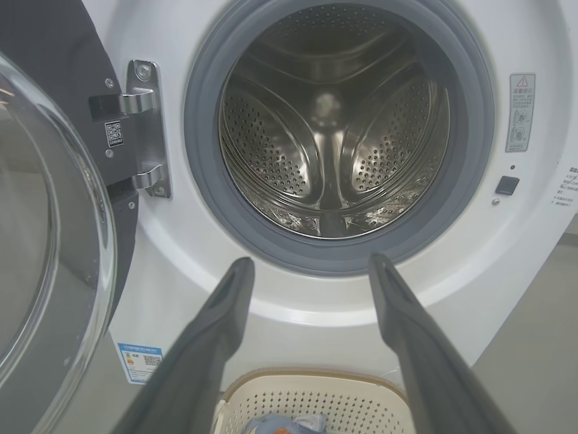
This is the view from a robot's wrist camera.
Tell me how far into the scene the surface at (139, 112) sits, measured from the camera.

approx. 302 millimeters

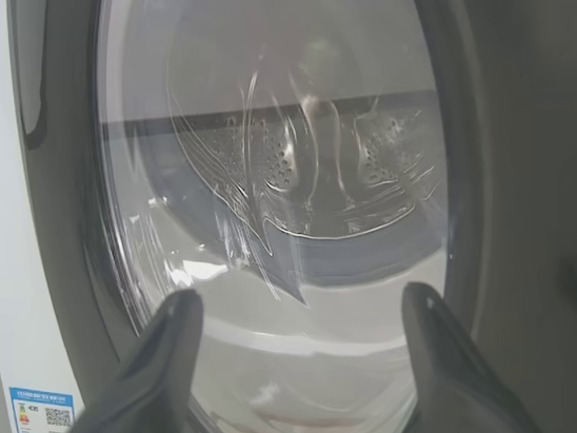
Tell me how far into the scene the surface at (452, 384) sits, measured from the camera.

approx. 77 millimeters

